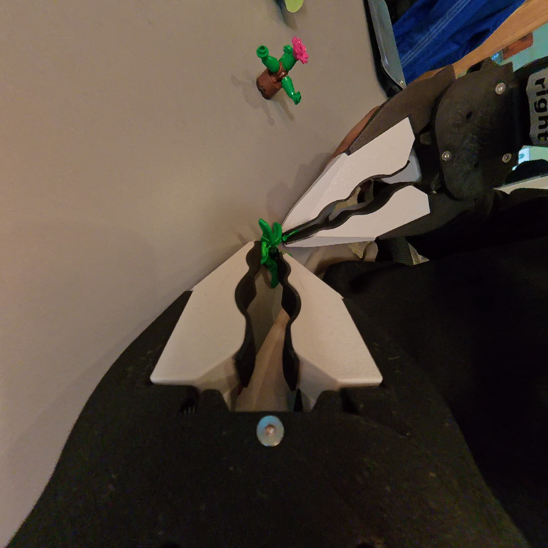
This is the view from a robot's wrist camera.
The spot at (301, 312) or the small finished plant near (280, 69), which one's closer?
The spot at (301, 312).

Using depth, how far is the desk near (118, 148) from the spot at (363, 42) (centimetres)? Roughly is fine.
43 centimetres.

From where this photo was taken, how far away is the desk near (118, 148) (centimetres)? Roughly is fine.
10 centimetres.

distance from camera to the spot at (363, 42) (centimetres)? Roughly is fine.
34 centimetres.

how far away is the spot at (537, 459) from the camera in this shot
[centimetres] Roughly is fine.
14 centimetres.

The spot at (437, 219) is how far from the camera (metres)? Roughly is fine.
0.16 metres.

